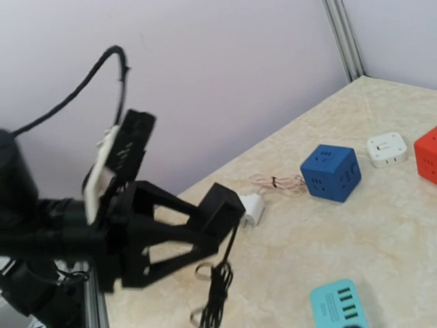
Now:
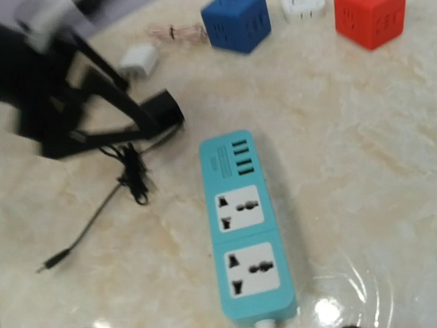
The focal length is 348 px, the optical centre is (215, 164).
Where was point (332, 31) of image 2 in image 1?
[415, 174]
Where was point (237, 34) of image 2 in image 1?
[333, 186]
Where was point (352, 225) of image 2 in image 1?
out of view
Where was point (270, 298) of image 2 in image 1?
out of view
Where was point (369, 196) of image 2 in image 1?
out of view
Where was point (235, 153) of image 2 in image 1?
[340, 299]
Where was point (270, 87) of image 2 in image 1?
[365, 233]
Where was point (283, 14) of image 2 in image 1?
[369, 159]
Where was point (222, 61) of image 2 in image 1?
[320, 209]
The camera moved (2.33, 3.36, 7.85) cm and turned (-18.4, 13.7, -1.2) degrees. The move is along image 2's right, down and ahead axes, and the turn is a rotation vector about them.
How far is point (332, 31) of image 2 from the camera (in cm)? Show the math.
Same point in image 1: (415, 174)
Lens distortion: too large to triangulate
Estimated depth ≈ 40.9 cm
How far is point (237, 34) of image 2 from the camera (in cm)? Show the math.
Same point in image 1: (333, 186)
Lens distortion: too large to triangulate
Estimated depth ≈ 40.0 cm
